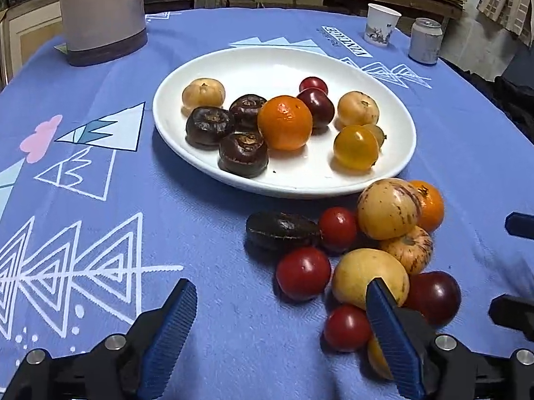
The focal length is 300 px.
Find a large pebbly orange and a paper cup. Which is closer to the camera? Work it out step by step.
Large pebbly orange: pixel (284, 120), depth ~ 23.1 cm
Paper cup: pixel (381, 19), depth ~ 49.4 cm
Compare the depths: 23.1 < 49.4
Closer: large pebbly orange
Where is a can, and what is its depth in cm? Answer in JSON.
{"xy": [427, 32], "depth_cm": 46.1}
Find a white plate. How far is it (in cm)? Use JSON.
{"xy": [266, 71], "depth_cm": 34.8}
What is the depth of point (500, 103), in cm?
94.3
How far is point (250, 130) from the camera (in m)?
0.27
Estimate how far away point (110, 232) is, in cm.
19.3
